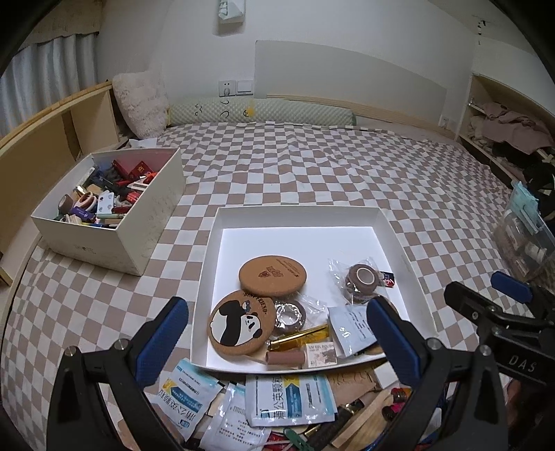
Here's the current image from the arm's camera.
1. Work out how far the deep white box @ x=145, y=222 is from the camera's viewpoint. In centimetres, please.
31.5
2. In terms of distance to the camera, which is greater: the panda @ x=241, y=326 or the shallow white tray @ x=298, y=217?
shallow white tray
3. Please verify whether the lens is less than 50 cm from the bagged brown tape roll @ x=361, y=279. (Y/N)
Y
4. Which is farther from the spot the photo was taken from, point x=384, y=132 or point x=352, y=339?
point x=384, y=132
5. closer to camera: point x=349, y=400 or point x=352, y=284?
point x=349, y=400
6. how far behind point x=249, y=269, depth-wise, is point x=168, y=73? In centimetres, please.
41.5
